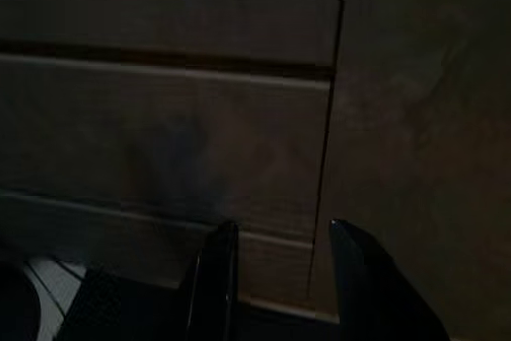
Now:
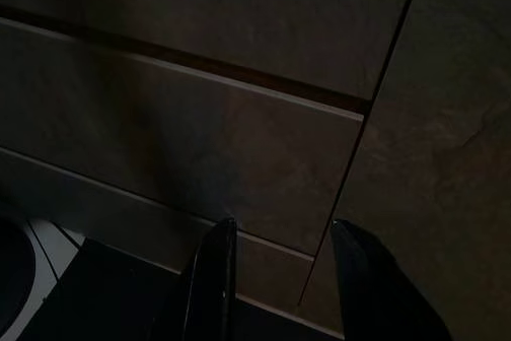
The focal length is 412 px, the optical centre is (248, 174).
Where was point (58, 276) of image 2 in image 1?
[64, 312]
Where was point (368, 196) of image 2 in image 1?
[351, 167]
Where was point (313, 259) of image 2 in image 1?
[312, 245]
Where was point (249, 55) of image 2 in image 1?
[207, 40]
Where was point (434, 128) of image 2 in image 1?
[399, 82]
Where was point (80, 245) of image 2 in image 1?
[82, 277]
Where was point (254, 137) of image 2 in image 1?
[229, 126]
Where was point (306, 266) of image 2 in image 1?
[306, 255]
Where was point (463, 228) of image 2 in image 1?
[450, 183]
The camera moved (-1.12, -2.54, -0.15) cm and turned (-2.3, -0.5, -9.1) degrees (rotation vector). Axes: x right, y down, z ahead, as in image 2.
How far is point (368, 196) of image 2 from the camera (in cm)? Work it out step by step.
In image 1: (351, 167)
Lens distortion: small
Corrected for the turn = (351, 167) rotated by (2.3, 0.5, 9.1) degrees = (356, 167)
Disparity in y = 167 - 196 = -29 px
Pixels from centre = 167 - 174 = -7 px
Depth = (focal length * move down - pixels from centre * move ahead) / disparity = (412 * (-2.54) - (-7) * (-0.15)) / (-29) = (-1046.48 - 1.05) / (-29) = -1047.53 / (-29) = 36.1 cm
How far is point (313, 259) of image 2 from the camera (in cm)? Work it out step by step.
In image 1: (312, 245)
Lens distortion: small
Corrected for the turn = (312, 245) rotated by (2.3, 0.5, 9.1) degrees = (305, 238)
Disparity in y = 238 - 259 = -21 px
Pixels from centre = 238 - 174 = 64 px
Depth = (focal length * move down - pixels from centre * move ahead) / disparity = (412 * (-2.54) - 64 * (-0.15)) / (-21) = (-1046.48 - (-9.6)) / (-21) = -1036.88 / (-21) = 49.4 cm
